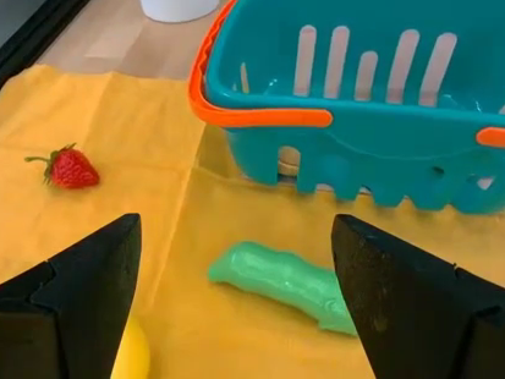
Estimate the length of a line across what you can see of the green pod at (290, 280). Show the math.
True span ≈ 2.7 cm
Edges: (281, 302), (301, 257)
Apparent span = √((301 − 281)² + (302 − 257)²) = 49 px
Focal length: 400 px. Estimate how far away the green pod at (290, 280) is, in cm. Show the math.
Distance = focal length × true span / apparent span = 400 × 2.7 / 49 = 22.0 cm
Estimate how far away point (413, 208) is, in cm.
25.7
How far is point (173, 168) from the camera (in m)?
0.303
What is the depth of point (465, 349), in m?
0.060
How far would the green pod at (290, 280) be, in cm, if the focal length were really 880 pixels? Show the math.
Distance = focal length × true span / apparent span = 880 × 2.7 / 49 = 48.5 cm
